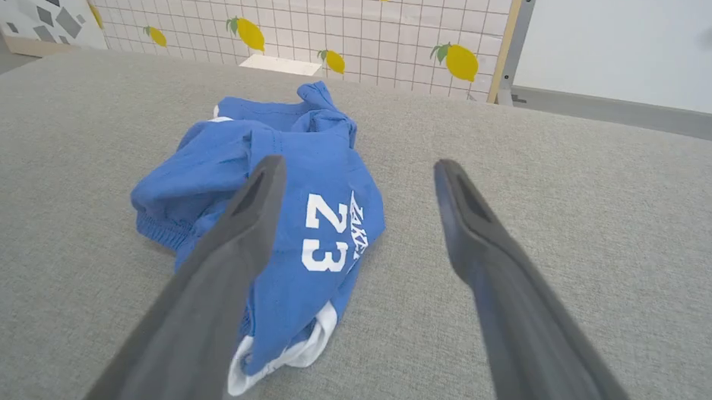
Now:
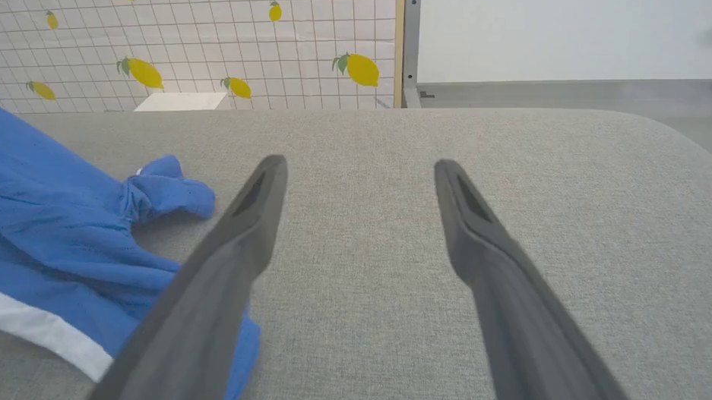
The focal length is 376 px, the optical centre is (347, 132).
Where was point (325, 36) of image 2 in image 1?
[430, 23]
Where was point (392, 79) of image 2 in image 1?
[490, 76]
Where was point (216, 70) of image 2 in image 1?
[317, 41]
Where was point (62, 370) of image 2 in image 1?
hidden
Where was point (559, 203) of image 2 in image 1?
[703, 235]
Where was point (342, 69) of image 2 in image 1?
[440, 58]
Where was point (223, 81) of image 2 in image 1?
[321, 53]
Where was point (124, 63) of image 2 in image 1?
[234, 22]
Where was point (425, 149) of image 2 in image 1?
[552, 152]
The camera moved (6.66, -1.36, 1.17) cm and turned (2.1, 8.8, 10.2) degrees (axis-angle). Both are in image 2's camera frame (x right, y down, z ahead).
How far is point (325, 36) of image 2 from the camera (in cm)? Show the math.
In image 1: (430, 23)
Lens distortion: small
Without the rotation = (430, 23) rotated by (-2.1, -8.8, -10.2) degrees = (352, 32)
Disparity in x = 352 - 325 = 27 px
Pixels from centre = 352 - 347 = 5 px
Depth = (focal length × move right - pixels from centre × move ahead) / disparity = (376 × 6.66 - 5 × 1.17) / 27 = (2504.16 - 5.85) / 27 = 2498.31 / 27 = 92.5 cm
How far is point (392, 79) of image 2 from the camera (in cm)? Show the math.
In image 1: (490, 76)
Lens distortion: small
Without the rotation = (490, 76) rotated by (-2.1, -8.8, -10.2) degrees = (417, 74)
Disparity in x = 417 - 392 = 25 px
Pixels from centre = 417 - 347 = 70 px
Depth = (focal length × move right - pixels from centre × move ahead) / disparity = (376 × 6.66 - 70 × 1.17) / 25 = (2504.16 - 81.9) / 25 = 2422.26 / 25 = 96.9 cm
